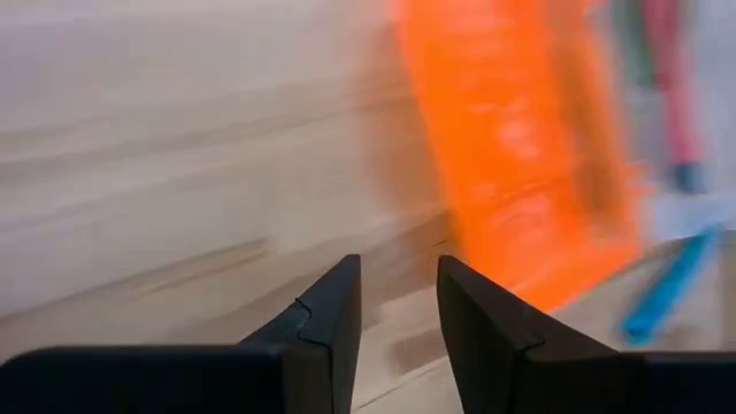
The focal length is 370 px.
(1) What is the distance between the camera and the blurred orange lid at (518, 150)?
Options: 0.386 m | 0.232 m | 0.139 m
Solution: 0.232 m
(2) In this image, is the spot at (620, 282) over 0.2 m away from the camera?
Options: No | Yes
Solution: Yes
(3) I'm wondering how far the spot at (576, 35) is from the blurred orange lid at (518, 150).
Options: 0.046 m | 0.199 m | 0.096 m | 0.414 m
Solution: 0.096 m
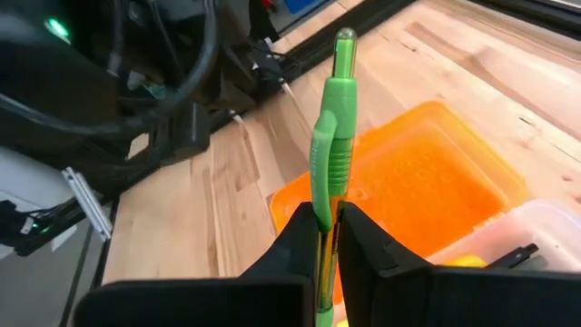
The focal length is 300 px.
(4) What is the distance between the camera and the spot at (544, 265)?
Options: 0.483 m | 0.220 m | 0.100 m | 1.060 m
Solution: 0.220 m
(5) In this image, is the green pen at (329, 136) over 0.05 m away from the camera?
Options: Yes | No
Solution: Yes
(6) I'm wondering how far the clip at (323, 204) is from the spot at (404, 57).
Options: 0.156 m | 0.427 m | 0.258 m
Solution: 0.427 m
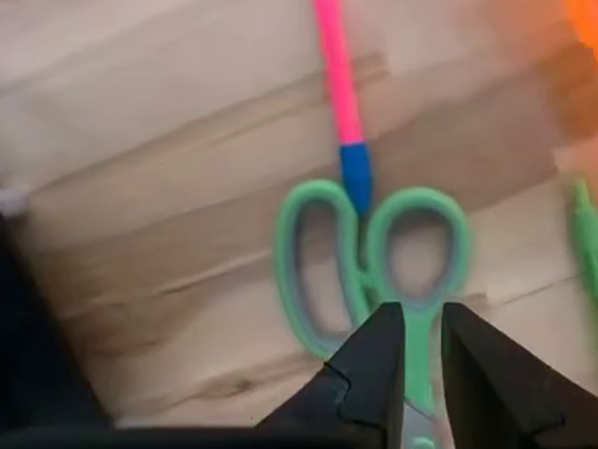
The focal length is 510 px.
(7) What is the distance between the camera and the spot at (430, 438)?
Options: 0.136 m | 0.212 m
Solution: 0.212 m
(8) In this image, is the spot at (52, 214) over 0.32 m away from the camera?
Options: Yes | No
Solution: No
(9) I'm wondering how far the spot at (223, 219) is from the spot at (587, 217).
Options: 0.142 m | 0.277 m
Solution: 0.142 m
